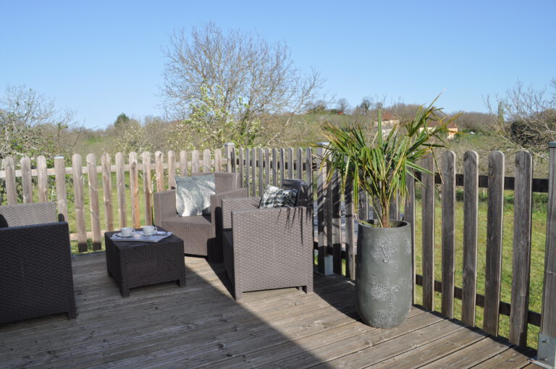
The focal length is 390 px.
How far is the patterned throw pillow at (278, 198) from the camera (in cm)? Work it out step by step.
Opposite edges: (261, 197), (297, 197)
Real span ≈ 33.2 cm
Apparent span = 297 - 261 = 36 px
Depth = focal length * real span / apparent span = 390 * 33.2 / 36 = 359.7 cm
